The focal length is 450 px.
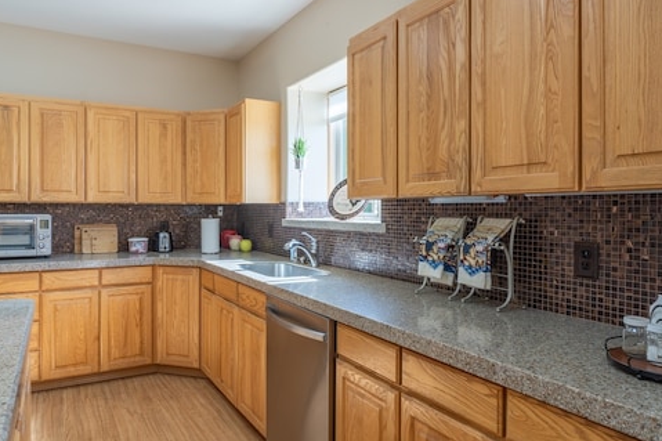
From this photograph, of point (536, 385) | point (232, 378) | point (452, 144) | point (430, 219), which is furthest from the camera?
point (232, 378)

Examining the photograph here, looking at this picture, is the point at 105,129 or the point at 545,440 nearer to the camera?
the point at 545,440

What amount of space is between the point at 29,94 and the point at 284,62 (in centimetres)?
212

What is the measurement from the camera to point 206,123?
388cm

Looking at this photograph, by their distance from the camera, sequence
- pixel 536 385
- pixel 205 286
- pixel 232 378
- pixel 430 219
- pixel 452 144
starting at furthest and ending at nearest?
pixel 205 286 > pixel 232 378 > pixel 430 219 > pixel 452 144 > pixel 536 385

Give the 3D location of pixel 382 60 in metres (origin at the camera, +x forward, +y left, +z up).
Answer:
(1.99, -0.22, 0.71)

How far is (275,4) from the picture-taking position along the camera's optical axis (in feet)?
10.6

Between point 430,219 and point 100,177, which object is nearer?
point 430,219

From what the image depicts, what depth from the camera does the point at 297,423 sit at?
6.73 feet

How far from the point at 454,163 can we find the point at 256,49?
3022mm

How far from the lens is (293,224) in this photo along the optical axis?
341 cm

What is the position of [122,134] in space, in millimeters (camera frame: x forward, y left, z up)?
(3625, 1743, 715)

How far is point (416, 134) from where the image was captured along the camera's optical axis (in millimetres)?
1809

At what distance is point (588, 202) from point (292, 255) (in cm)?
198

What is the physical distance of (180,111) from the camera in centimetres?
395

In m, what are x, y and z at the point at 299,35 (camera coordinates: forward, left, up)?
(3.35, 0.25, 1.40)

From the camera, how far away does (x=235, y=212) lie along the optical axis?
4394 millimetres

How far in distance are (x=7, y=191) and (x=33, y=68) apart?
111 cm

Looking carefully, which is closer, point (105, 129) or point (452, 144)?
point (452, 144)

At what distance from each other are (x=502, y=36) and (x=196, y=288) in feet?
9.02

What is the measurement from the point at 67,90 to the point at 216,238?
1.80 metres

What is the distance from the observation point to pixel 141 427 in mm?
2643

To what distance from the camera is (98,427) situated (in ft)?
8.62
